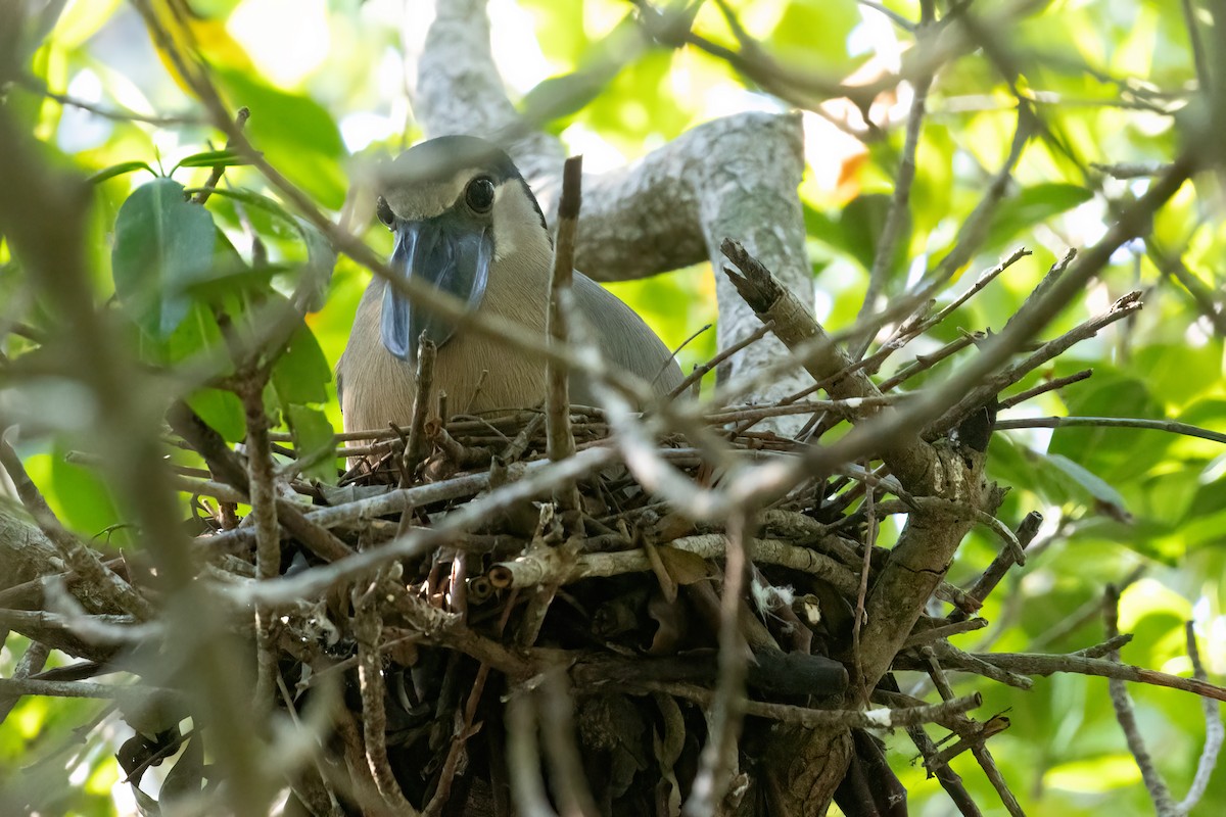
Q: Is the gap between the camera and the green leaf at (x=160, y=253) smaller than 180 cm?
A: yes
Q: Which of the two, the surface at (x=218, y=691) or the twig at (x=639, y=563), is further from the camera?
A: the twig at (x=639, y=563)
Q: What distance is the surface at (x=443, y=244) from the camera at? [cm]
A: 101 cm
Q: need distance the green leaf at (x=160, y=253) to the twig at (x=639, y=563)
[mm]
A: 237 mm
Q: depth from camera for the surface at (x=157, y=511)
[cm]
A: 50 cm
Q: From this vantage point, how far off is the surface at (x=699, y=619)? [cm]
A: 79 cm
